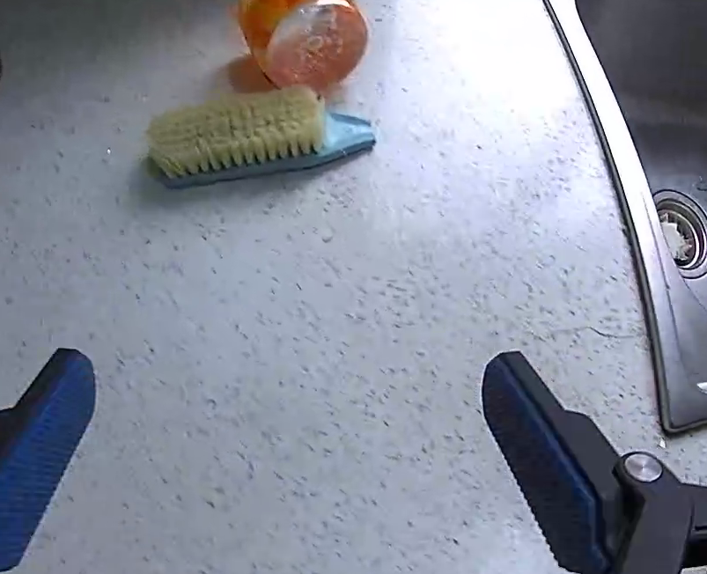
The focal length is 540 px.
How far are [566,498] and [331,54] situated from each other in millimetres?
280

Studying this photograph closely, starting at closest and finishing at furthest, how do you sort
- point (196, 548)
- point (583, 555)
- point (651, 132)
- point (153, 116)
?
point (583, 555), point (196, 548), point (153, 116), point (651, 132)

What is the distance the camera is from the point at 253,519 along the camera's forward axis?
23.0 cm

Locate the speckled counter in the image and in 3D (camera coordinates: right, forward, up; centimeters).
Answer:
(277, 302), at (-3.8, 27.3, -0.8)

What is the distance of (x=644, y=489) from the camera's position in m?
0.075

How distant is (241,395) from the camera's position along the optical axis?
0.829 ft

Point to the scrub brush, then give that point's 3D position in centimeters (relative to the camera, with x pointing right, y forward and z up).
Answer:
[251, 143], at (-5.4, 28.3, 7.6)

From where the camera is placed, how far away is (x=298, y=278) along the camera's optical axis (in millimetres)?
278

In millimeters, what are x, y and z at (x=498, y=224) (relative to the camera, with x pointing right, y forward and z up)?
(83, 302, 33)

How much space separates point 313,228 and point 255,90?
10.7cm

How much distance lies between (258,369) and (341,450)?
0.181 feet

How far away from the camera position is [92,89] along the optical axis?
0.317 meters

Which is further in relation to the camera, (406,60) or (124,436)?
(406,60)

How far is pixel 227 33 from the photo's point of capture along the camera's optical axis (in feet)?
1.134

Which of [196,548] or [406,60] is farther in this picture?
[406,60]

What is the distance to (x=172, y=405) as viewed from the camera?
247 millimetres

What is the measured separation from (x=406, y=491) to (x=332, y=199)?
0.158m

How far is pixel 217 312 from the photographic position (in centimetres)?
26.7

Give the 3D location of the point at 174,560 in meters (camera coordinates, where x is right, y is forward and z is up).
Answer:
(-0.075, 0.218, -0.127)
